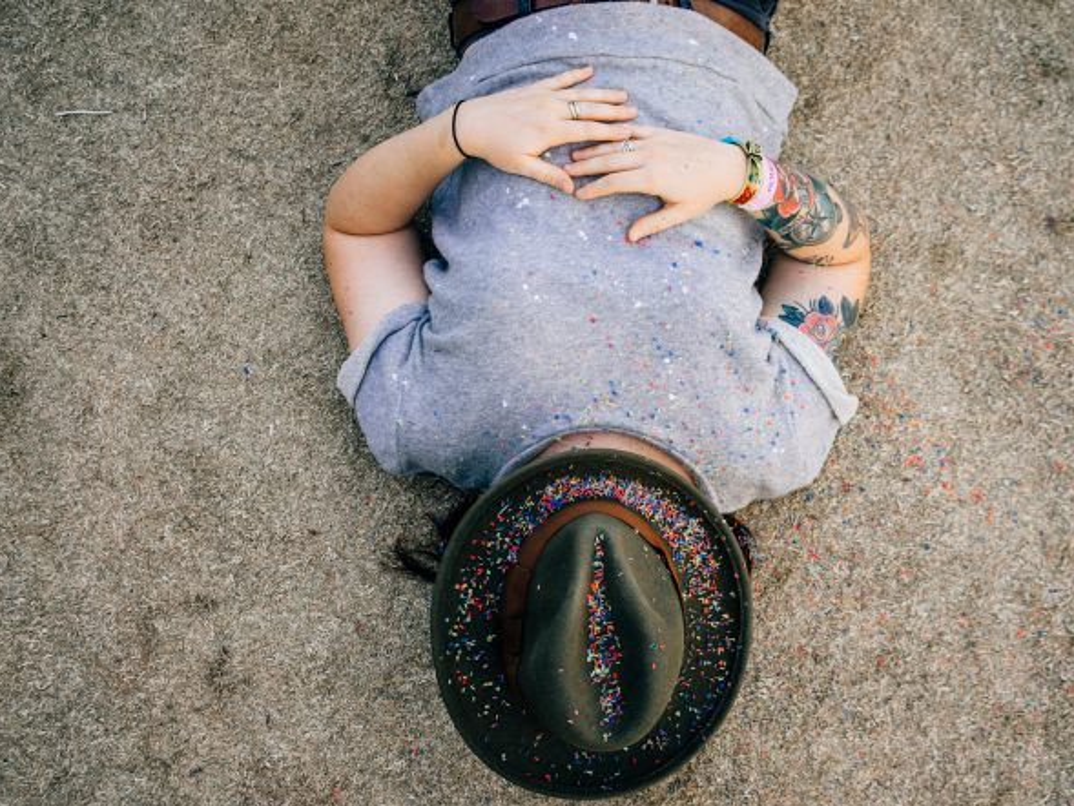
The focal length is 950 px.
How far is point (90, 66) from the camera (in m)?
1.330
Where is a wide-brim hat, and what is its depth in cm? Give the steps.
Location: (496, 617)
Opposite edges: (515, 781), (660, 467)
Size in pixels = sqrt((660 - 515)^2 + (781 - 467)^2) = 346 px
Physical size ≈ 35.0 cm
Depth = focal length * physical size / size in pixels = 950 * 35.0 / 346 = 96.1 cm
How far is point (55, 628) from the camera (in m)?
1.283
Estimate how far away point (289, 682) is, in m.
1.273
